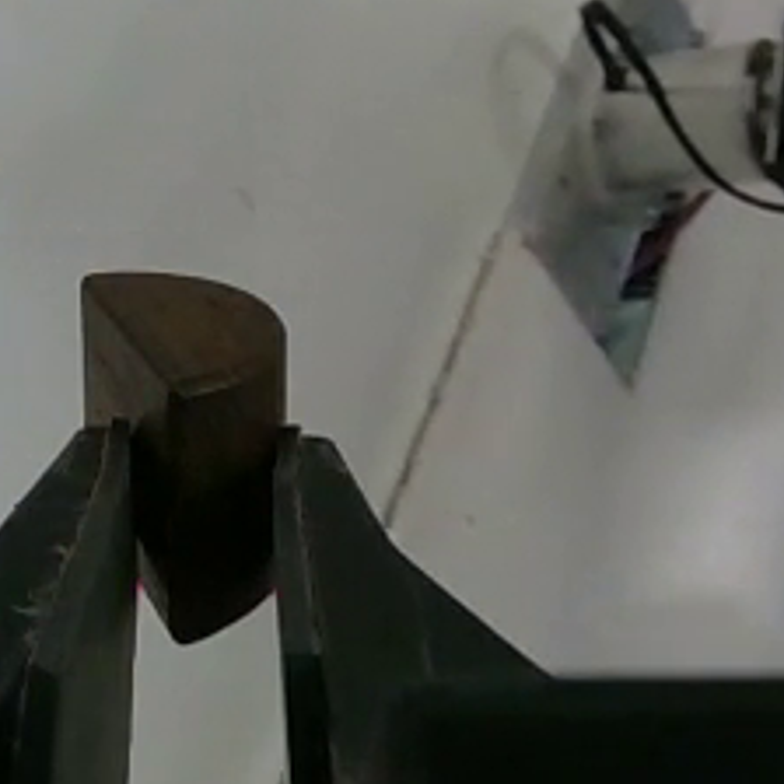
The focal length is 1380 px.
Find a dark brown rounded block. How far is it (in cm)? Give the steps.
Position in the image: (180, 351)
Endpoints: (183, 278), (183, 642)
Apparent span = 642 - 278 = 364 px
Real span ≈ 4.0 cm
Distance from the camera = focal length × real span / apparent span = 1380 × 4.0 / 364 = 15.2 cm
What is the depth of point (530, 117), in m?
0.616
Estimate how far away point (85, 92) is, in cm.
42.3
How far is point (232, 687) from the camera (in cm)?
46.1
